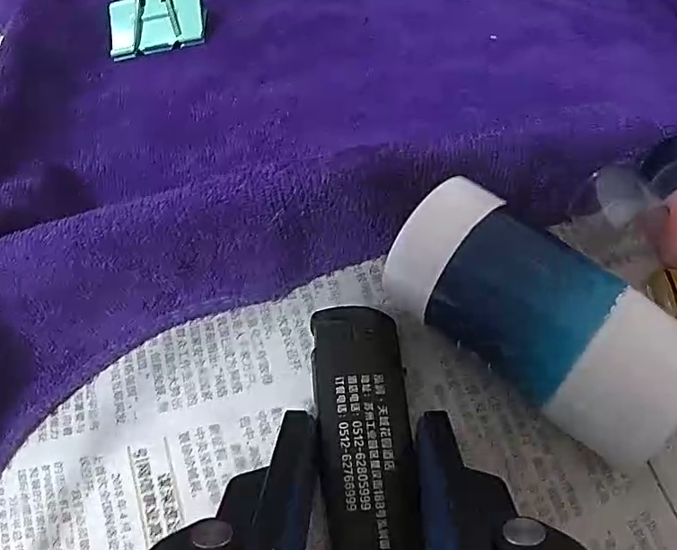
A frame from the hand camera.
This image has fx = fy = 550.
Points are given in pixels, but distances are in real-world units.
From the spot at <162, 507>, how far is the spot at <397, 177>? 3.8 inches
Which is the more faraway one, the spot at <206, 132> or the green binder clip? the green binder clip
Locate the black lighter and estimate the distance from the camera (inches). <360, 375>, 4.9 inches
